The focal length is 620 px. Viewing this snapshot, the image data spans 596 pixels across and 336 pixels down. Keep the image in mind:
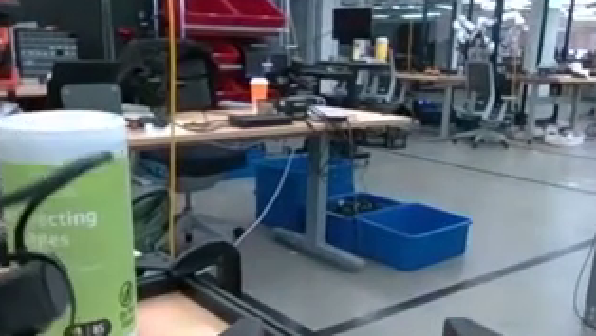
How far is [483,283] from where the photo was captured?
9.728ft

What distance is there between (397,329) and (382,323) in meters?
0.078

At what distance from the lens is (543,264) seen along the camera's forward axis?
3226mm

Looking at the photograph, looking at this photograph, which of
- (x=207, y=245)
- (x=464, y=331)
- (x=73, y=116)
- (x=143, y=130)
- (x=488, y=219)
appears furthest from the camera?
(x=488, y=219)

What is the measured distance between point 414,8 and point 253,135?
4095 millimetres

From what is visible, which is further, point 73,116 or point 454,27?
point 454,27

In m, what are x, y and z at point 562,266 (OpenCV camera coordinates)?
(1.411, 0.529, 3.231)

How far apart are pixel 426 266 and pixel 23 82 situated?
206.4 cm

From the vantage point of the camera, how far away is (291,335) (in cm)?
56.1

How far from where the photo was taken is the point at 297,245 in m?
3.368

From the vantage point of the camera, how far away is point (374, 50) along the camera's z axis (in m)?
5.494

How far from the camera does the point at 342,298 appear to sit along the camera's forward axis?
2.737 m

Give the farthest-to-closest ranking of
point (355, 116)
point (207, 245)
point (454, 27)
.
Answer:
point (454, 27) > point (355, 116) > point (207, 245)

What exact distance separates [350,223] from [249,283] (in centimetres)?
67.8

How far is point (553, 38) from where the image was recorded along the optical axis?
20.011ft

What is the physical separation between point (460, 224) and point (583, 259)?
734 mm

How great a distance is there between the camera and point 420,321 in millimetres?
2517

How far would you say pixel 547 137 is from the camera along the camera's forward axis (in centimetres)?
611.6

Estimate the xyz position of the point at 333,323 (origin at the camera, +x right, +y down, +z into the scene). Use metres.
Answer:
(0.145, 0.647, 2.491)

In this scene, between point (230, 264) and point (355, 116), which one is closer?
point (230, 264)

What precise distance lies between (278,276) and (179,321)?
239.8 cm

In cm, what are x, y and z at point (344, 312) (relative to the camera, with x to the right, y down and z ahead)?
(20.0, 62.4, 259.9)
